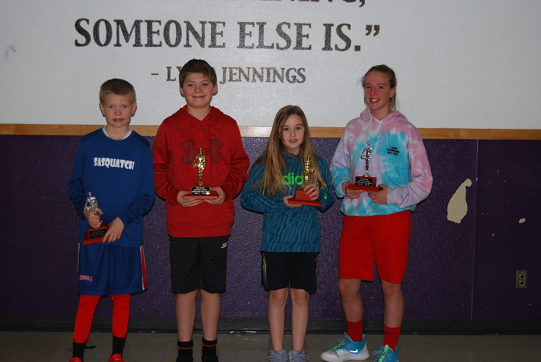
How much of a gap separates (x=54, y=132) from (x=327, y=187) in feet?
5.90

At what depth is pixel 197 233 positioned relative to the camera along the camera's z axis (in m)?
2.75

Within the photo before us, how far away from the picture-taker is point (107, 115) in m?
2.77

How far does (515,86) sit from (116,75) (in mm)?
2618

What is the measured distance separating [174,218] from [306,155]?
0.82 metres

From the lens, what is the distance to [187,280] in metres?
2.78

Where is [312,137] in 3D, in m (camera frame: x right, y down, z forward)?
(0.27, -0.29, 3.29)

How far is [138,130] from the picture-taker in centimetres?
325

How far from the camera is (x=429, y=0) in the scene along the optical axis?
324 cm

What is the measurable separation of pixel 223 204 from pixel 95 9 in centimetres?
153

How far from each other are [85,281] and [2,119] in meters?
1.33

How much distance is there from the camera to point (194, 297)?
2840 millimetres

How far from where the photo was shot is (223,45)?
324cm

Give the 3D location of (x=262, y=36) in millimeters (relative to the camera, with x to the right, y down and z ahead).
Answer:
(-49, -933, 3234)

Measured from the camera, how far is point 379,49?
326 cm

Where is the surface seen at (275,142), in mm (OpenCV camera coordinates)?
(27, -219, 2828)

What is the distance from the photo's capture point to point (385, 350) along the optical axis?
2.88 meters

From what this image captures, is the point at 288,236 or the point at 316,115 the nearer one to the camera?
the point at 288,236

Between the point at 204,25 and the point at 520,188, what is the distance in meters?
2.34

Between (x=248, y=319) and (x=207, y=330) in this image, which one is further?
(x=248, y=319)
